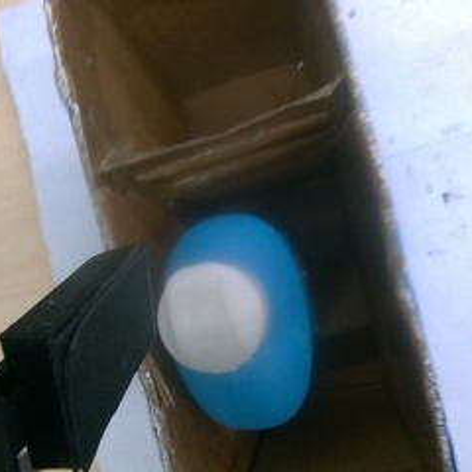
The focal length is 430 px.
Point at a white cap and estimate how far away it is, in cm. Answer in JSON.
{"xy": [213, 313], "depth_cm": 12.2}
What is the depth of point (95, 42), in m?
0.192
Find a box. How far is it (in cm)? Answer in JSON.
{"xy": [207, 87], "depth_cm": 32.1}
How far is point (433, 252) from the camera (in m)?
0.310
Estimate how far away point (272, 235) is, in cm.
15.3
